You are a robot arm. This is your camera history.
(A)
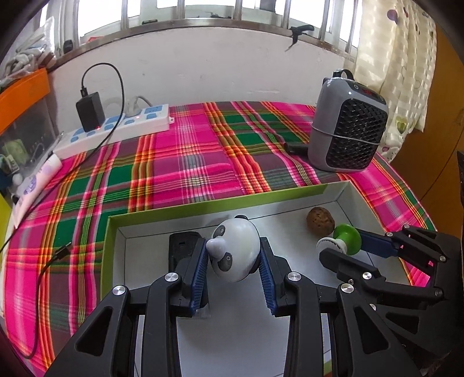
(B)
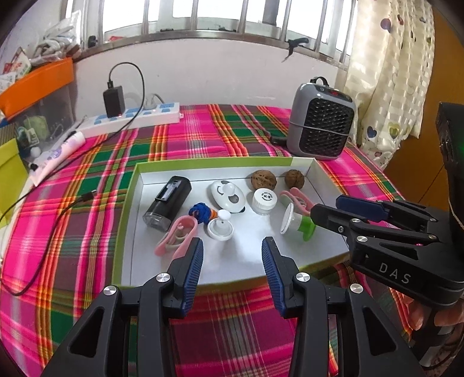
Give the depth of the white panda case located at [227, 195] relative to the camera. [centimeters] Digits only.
19.1
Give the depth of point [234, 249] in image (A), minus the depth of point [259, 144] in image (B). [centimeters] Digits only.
-21.1
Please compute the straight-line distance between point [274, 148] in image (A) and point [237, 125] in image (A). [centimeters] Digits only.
9.0
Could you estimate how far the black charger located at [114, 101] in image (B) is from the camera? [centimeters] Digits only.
30.1
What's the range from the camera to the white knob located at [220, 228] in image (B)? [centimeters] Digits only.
17.5
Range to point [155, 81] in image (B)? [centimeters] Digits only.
42.7
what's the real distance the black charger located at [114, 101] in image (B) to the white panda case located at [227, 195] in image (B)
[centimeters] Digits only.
33.2
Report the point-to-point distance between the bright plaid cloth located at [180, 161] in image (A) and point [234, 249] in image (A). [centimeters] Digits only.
15.1
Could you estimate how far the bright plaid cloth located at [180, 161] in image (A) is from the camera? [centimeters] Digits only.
21.7
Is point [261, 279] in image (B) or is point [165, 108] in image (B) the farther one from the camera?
point [165, 108] in image (B)
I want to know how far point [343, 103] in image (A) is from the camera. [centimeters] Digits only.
14.9
